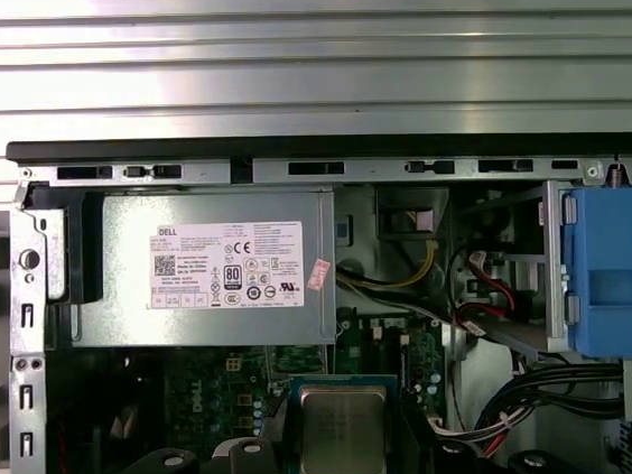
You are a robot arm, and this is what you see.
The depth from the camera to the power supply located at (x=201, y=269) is 8.7 inches.
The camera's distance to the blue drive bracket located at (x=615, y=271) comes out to 8.4 inches.
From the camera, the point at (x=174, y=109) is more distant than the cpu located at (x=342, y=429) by 9.2 inches.
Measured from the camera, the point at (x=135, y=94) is 15.2 inches away.
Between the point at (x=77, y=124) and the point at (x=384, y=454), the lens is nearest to the point at (x=384, y=454).
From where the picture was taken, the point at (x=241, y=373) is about 14.1 inches away.
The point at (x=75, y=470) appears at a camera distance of 8.6 inches.
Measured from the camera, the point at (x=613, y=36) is 15.1 inches away.
